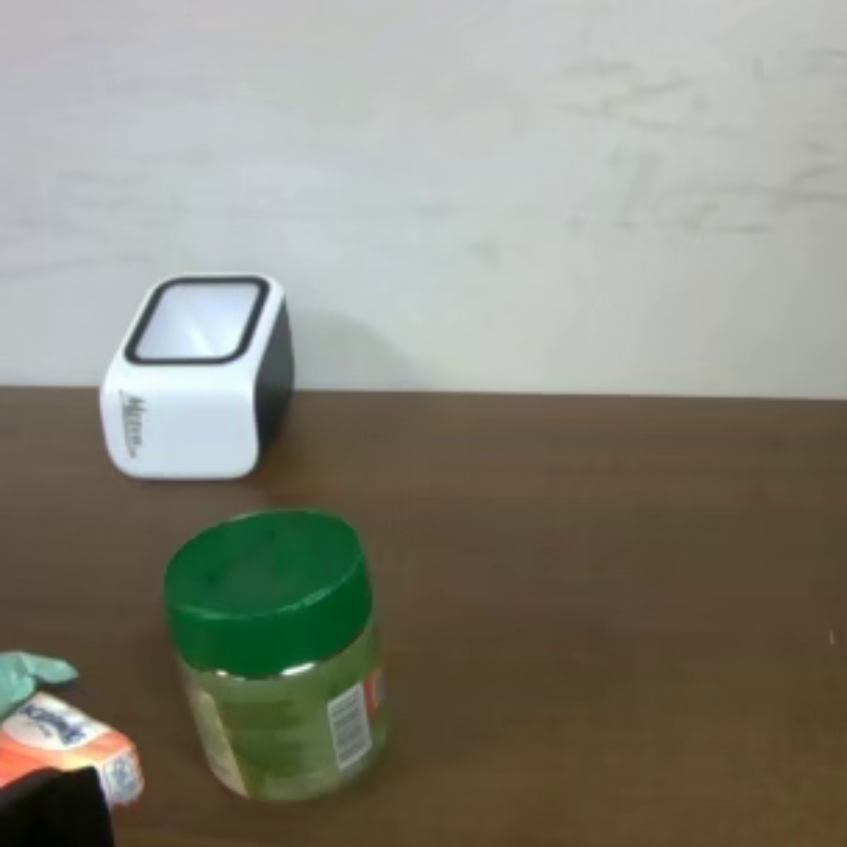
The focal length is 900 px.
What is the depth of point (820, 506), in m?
0.49
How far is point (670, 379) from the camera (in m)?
0.62
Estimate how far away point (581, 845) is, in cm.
29.9
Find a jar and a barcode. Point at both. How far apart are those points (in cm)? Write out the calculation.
Jar: at (267, 579), depth ≈ 29.0 cm
Barcode: at (348, 712), depth ≈ 30.4 cm
Offset across the image ≈ 5.2 cm
Depth offset = 30.4 − 29.0 = 1.4 cm
Straight-line distance = √(offset across the image² + depth offset²) = √(5.2² + 1.4²) = 5.4 cm
